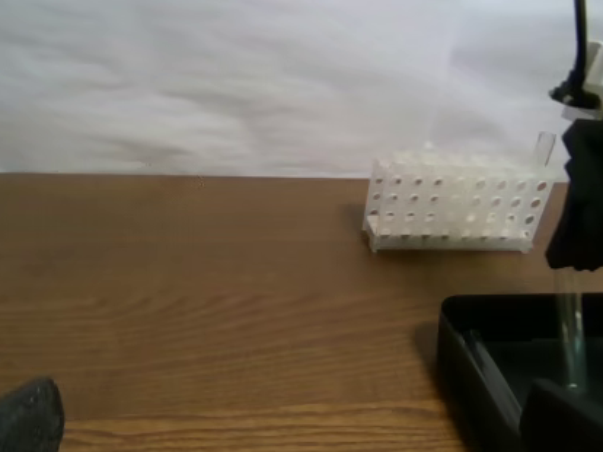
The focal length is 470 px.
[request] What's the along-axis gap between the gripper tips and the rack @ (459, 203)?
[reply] 375 mm.
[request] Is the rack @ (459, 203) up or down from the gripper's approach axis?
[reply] It's down in the gripper's frame.
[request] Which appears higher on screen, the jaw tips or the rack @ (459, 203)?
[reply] The rack @ (459, 203) is higher in the picture.
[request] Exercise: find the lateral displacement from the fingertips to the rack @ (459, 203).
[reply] Just about 161 mm to the right.
